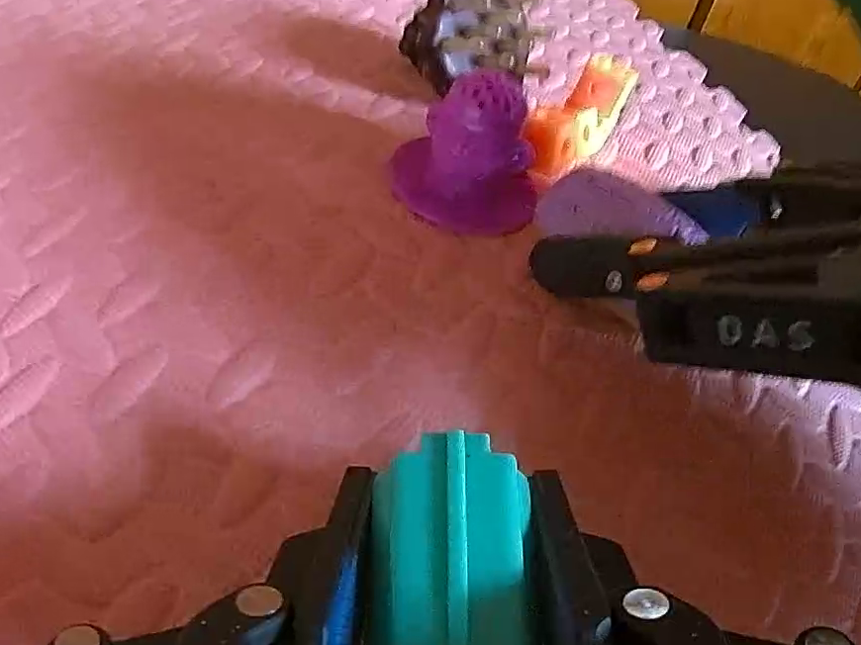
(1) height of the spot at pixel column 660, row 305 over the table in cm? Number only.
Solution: 5.4
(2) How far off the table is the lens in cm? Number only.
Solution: 13.5
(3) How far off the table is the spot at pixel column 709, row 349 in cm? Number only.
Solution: 5.4
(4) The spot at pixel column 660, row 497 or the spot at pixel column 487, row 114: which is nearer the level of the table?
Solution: spot at pixel column 660, row 497
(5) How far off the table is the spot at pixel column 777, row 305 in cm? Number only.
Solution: 7.2
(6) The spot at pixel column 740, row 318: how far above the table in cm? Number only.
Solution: 6.4
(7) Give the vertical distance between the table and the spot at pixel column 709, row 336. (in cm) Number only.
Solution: 5.6
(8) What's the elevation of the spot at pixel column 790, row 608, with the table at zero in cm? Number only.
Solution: 0.0
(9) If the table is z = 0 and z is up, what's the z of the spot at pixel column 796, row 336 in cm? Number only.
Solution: 6.9
